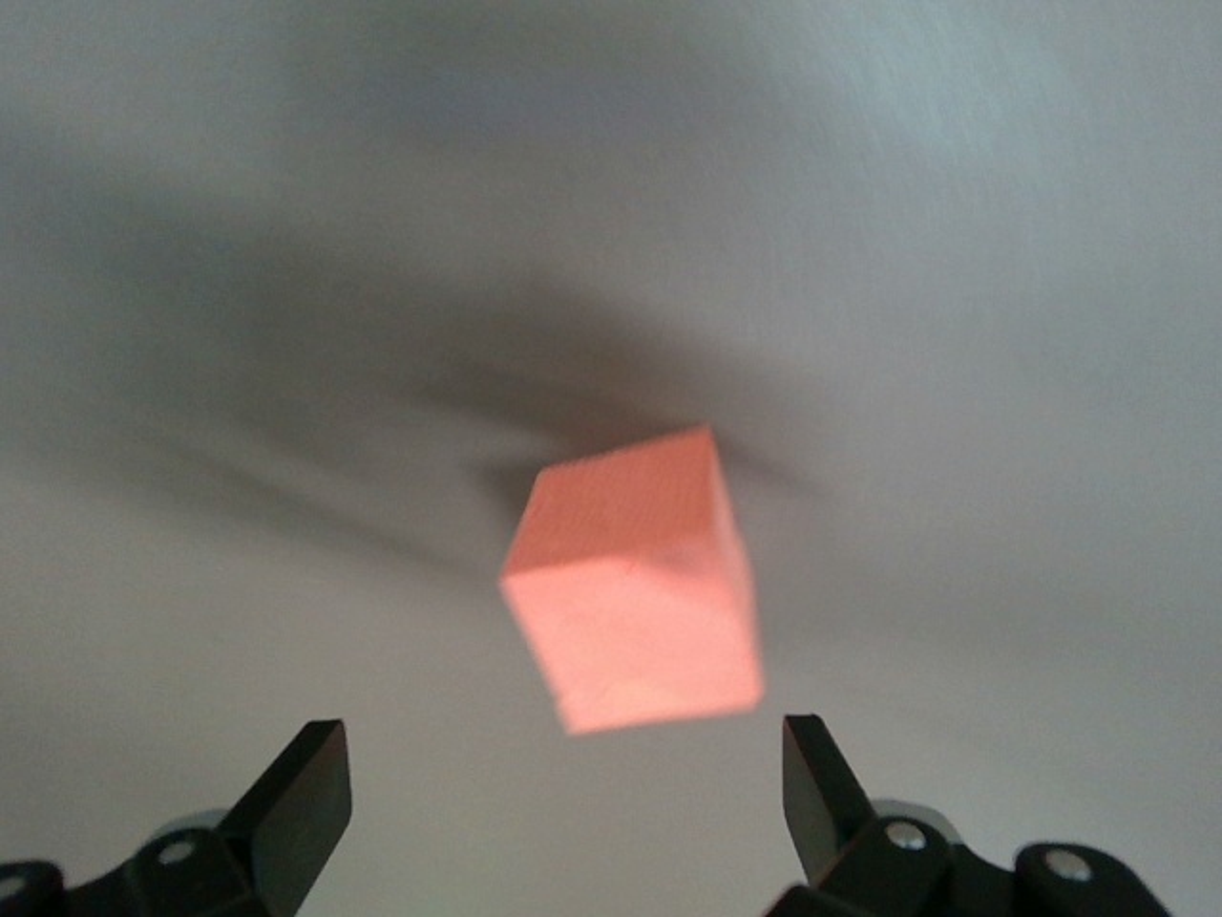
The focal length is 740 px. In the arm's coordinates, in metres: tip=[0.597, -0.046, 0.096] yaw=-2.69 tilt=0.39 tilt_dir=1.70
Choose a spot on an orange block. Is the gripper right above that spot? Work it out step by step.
Orange block: pixel (625, 577)
Where the gripper would land: (594, 606)
Error right in the picture ≈ 0.008 m
Error up in the picture ≈ 0.009 m
Picture right, in the arm's axes = (cos(yaw), sin(yaw)) = (cos(-2.69), sin(-2.69)) = (-0.900, -0.436)
Picture up, in the arm's axes = (-sin(yaw), cos(yaw)) = (0.436, -0.900)
Move = error right × picture right + error up × picture up = 0.008 × (-0.900, -0.436) + 0.009 × (0.436, -0.900) = (-0.003, -0.012) m
New position = tip + move = (0.597, -0.046) + (-0.003, -0.012) = (0.594, -0.058) m
Distance to move = √((-0.003)² + (-0.012)²) = 0.012 m
Lined up (within 0.02 m)? 0.012 < 0.02, so yes
